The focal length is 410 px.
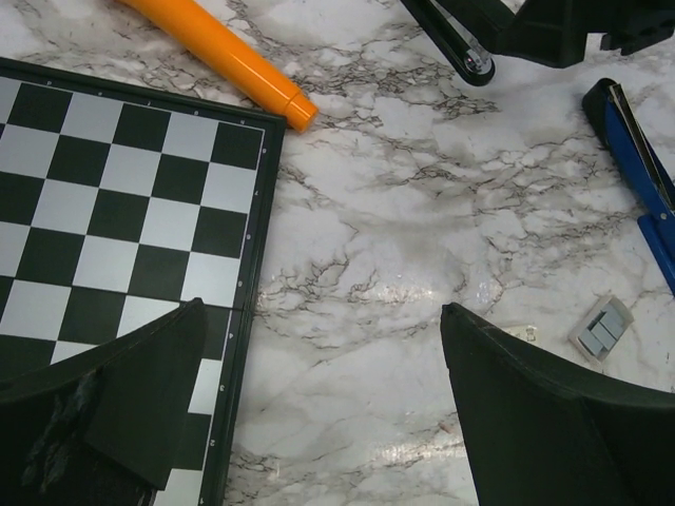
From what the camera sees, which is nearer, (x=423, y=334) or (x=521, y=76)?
(x=423, y=334)

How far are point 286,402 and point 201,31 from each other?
0.294 meters

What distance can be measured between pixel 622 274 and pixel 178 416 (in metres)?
0.409

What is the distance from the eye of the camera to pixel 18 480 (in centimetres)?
6.4

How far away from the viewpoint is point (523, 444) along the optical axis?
0.082 meters

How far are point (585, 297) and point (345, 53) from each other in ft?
1.029

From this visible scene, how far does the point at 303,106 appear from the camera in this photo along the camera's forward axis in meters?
0.333

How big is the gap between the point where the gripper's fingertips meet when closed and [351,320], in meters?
0.182

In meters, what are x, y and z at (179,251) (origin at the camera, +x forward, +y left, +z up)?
(0.294, 0.115, 0.005)

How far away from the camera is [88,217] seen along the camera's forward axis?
287 mm

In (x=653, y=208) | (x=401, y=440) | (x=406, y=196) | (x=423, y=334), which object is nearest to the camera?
(x=401, y=440)

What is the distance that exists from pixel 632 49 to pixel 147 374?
0.326 meters

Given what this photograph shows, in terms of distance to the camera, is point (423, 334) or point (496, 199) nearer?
point (423, 334)

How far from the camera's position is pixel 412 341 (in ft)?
1.093

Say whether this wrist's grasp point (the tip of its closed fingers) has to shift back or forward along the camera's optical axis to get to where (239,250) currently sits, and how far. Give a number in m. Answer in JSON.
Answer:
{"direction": "forward", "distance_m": 0.154}

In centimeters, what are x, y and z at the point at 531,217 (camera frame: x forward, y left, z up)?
(37.9, -17.6, 3.7)

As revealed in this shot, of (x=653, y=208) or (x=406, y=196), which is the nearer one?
(x=406, y=196)

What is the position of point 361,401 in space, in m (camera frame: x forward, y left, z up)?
(0.316, -0.016, -0.110)

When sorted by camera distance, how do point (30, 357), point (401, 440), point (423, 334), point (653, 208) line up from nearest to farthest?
point (30, 357)
point (401, 440)
point (423, 334)
point (653, 208)

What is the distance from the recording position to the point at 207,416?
275 millimetres

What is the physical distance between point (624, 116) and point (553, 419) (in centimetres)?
42.5

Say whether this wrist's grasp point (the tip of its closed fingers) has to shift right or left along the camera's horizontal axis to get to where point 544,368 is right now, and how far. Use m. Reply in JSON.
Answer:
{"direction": "right", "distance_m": 0.048}

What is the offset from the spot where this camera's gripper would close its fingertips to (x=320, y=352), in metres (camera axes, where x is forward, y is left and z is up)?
(0.169, 0.009, -0.054)

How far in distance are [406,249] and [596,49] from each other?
322 millimetres

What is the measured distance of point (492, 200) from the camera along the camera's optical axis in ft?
1.228

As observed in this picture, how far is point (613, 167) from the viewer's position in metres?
0.408

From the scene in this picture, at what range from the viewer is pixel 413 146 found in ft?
1.221
